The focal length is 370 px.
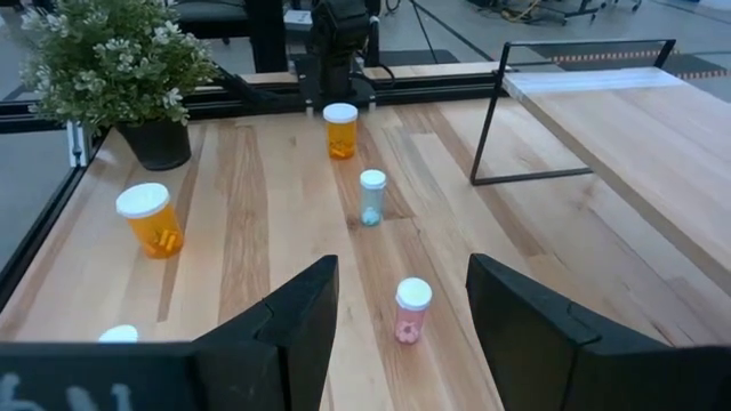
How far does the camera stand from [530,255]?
39.6cm

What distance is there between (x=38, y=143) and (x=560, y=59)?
0.700 meters

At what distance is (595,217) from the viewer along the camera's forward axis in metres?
0.446

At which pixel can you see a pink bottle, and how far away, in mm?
(412,311), 277 mm

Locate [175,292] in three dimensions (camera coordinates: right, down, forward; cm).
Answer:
(-18.4, 8.0, 34.4)

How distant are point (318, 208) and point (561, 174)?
33.8 cm

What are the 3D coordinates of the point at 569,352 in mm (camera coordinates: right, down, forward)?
(32, 23, 59)

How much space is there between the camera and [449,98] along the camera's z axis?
678mm

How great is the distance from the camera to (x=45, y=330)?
0.311 metres

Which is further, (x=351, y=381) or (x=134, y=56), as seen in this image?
(x=134, y=56)

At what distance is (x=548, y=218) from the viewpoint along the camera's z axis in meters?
0.442

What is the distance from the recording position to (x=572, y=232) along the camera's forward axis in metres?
0.424

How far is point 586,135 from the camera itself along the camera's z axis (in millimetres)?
302

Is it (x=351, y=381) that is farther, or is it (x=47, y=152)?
(x=47, y=152)

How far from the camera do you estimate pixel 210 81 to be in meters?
0.578

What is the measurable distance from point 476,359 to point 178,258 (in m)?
0.302

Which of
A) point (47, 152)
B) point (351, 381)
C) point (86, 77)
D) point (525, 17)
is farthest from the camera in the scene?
point (525, 17)

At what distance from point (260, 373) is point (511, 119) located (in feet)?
2.161
